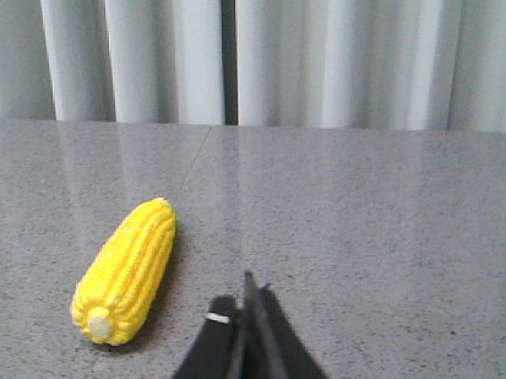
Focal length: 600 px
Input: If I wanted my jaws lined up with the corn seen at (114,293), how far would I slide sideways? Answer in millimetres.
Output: 82 millimeters left
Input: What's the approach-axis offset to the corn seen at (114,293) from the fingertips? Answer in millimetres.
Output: ~238 millimeters
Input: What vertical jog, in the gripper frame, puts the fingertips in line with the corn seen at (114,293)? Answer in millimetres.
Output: 136 millimeters down
